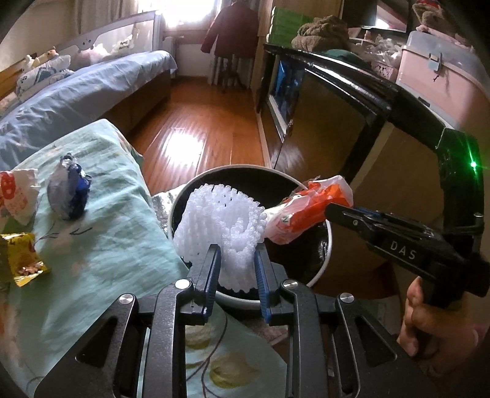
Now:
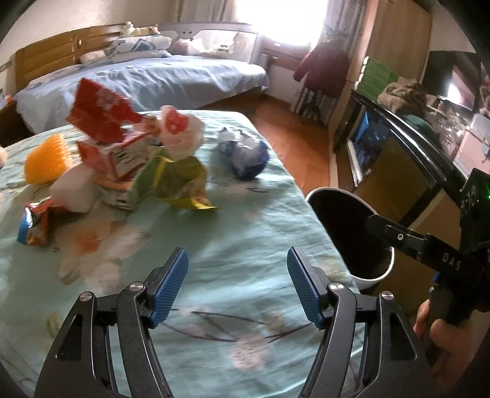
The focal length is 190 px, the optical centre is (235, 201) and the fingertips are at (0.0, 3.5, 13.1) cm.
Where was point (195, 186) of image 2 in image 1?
[15, 262]
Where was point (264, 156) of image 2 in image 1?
[79, 184]
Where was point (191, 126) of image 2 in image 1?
[17, 184]
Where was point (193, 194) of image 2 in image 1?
[16, 270]
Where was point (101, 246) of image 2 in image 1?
out of view
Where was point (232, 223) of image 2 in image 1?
[64, 282]
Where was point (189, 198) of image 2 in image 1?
[12, 277]
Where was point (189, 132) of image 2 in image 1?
[18, 191]
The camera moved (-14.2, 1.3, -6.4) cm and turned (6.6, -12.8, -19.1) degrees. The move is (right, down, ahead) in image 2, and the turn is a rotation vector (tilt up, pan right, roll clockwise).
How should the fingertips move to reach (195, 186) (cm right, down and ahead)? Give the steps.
Match in image 1: (15, 262)
Lens distortion: too large to triangulate
Depth ≈ 17.2 cm
Right of the camera = (x − centre x) × depth / focal length = (195 − 235) × 17.2 / 190 = -3.6 cm
Down from the camera = (y − centre y) × depth / focal length = (186 − 201) × 17.2 / 190 = -1.4 cm
From the fingertips = (right, down, depth) − fingertips = (-3.6, -1.4, 17.2) − (0.0, 3.5, 13.1) = (-3.6, -4.9, 4.1) cm
Would closing now pinch that exact spot? no
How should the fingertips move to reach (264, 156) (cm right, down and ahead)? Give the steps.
Match in image 1: (79, 184)
Lens distortion: too large to triangulate
Depth ≈ 23.0 cm
Right of the camera ≈ 3.5 cm
Down from the camera ≈ -5.6 cm
From the fingertips = (right, down, depth) − fingertips = (3.5, -5.6, 23.0) − (0.0, 3.5, 13.1) = (3.5, -9.1, 9.9) cm
Would closing now pinch that exact spot? no
